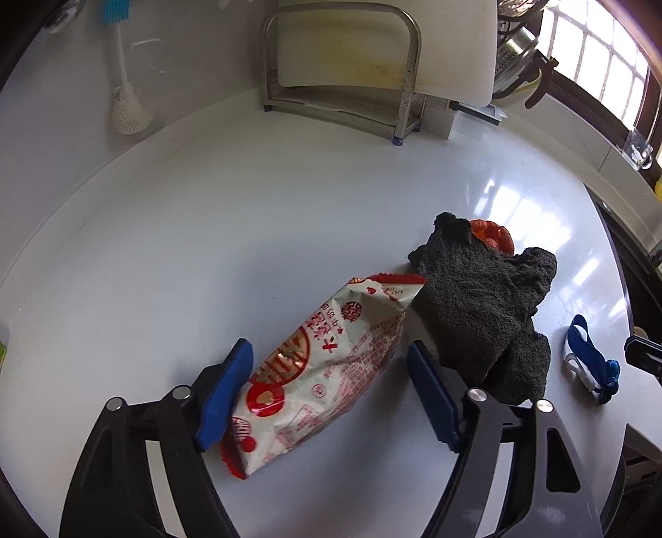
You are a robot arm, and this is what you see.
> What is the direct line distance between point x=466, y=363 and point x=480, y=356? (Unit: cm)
Straight line: 0.8 centimeters.
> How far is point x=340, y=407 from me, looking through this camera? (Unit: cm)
Approximately 10.4 centimeters.
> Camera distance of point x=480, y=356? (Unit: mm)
Roughly 97 millimeters.
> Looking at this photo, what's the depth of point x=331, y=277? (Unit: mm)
Depth: 150 millimeters.
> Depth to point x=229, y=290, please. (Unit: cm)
Depth: 14.2 centimeters.
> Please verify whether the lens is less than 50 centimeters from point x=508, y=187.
yes
